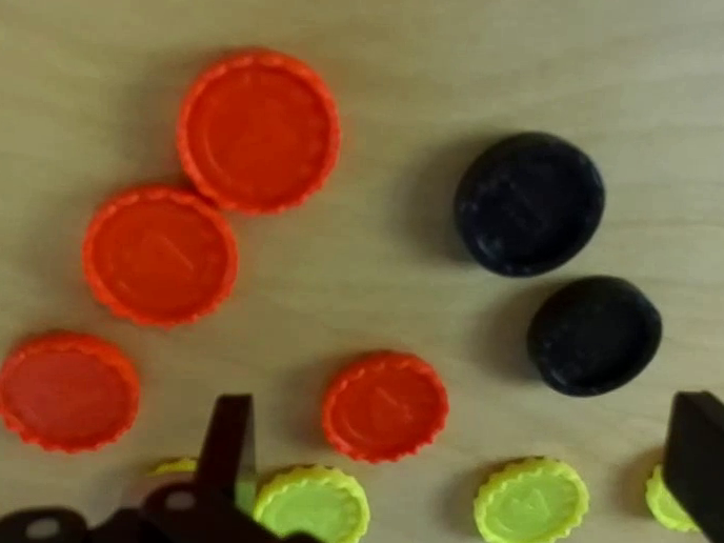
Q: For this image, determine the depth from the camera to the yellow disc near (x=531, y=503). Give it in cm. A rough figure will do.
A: 22 cm
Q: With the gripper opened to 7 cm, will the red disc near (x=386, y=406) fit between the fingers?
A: yes
